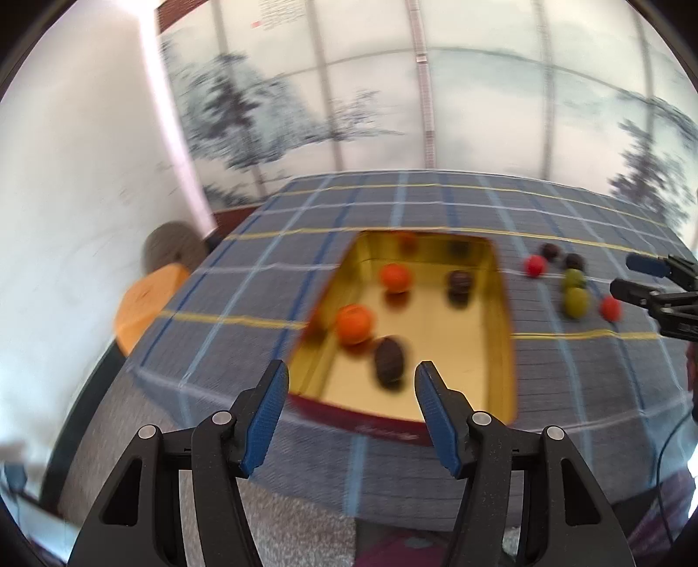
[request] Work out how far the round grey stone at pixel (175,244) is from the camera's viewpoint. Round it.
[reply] It's roughly 137 cm from the lens.
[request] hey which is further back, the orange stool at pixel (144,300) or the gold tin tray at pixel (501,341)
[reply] The orange stool lies farther out.
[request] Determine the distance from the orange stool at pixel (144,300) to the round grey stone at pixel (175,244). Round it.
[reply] They're about 85 cm apart.
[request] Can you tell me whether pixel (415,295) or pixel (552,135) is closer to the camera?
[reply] The closer one is pixel (415,295).
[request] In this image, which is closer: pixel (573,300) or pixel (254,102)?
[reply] That's pixel (573,300).
